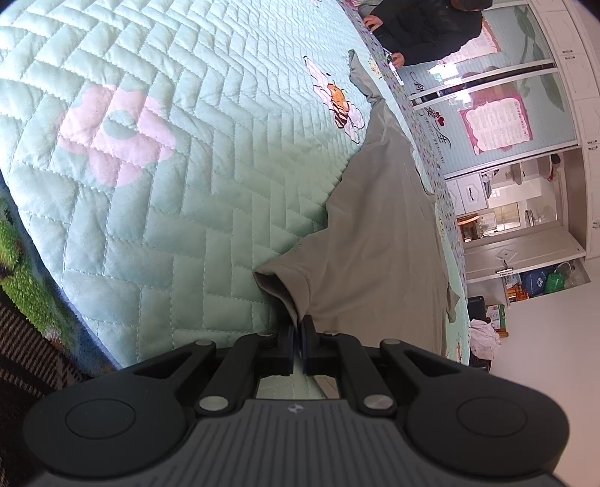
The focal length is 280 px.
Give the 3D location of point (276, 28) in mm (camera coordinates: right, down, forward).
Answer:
(-21, -259, 241)

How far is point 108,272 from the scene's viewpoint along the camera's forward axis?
0.082 metres

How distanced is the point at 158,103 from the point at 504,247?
141.31 inches

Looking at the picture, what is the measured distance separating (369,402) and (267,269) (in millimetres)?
94

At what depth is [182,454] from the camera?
4.1cm

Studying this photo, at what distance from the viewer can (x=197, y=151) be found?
12.5cm

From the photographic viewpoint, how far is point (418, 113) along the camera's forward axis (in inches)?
79.73

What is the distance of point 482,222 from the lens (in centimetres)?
321.5

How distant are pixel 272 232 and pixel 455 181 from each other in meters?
2.613

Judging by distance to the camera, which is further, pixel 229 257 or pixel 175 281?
pixel 229 257

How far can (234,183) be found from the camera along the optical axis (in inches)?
5.68

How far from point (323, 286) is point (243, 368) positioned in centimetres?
10.7

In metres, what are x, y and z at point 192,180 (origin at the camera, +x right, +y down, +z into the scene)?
(-0.047, -0.035, 0.120)

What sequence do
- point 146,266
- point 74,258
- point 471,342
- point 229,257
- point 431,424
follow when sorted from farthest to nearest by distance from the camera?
point 471,342 → point 229,257 → point 146,266 → point 74,258 → point 431,424

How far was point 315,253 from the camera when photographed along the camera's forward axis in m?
0.174

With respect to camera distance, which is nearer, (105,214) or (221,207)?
(105,214)

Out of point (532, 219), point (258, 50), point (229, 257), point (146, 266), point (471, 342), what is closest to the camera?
point (146, 266)

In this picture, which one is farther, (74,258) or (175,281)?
(175,281)

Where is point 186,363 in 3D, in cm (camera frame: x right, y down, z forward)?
(-3.3, 3.3, 7.6)

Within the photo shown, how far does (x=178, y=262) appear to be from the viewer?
0.353ft

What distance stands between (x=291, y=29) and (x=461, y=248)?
5.160ft

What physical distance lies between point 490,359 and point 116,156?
2527 millimetres

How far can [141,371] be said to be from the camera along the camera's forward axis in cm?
6.9
